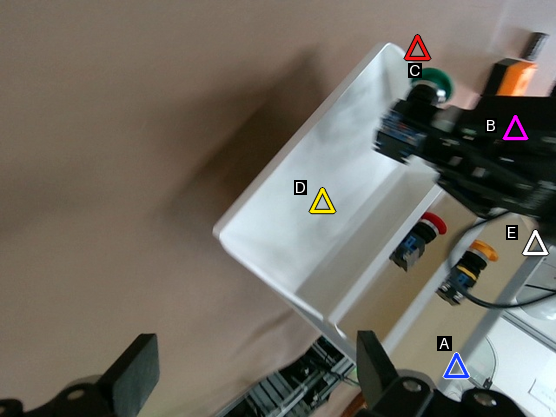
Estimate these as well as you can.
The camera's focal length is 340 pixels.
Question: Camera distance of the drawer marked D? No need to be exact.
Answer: 40 centimetres

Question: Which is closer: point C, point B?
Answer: Point B

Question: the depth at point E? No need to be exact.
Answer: 39 centimetres

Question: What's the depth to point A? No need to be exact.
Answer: 36 centimetres

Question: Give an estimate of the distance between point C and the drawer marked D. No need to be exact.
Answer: 31 centimetres

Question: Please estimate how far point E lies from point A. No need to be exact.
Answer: 17 centimetres

